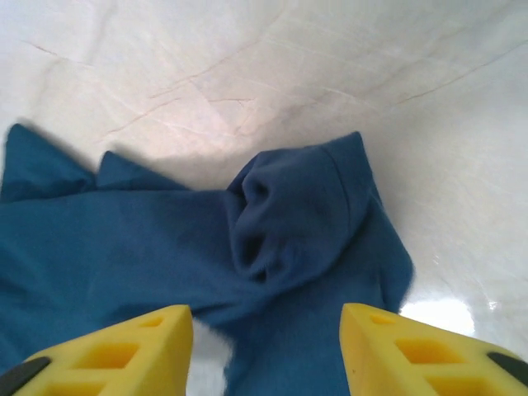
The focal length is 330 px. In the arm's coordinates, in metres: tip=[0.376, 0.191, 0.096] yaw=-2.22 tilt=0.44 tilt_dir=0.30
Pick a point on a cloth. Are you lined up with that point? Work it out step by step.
Cloth: pixel (266, 255)
Spot straight below the gripper: (300, 267)
Gap right in the picture ≈ -0.014 m
Gap up in the picture ≈ 0.003 m
Picture right, in the arm's axes = (cos(yaw), sin(yaw)) = (cos(-2.22), sin(-2.22)) = (-0.605, -0.797)
Picture up, in the arm's axes = (-sin(yaw), cos(yaw)) = (0.797, -0.605)
Move = gap right · picture right + gap up · picture up = -0.014 · (-0.605, -0.797) + 0.003 · (0.797, -0.605) = (0.011, 0.009) m
New position = tip + move = (0.376, 0.191) + (0.011, 0.009) = (0.387, 0.200) m
Length of the move = √(0.011² + 0.009²) = 0.014 m
Lined up (within 0.02 m)? 0.014 < 0.02, so yes
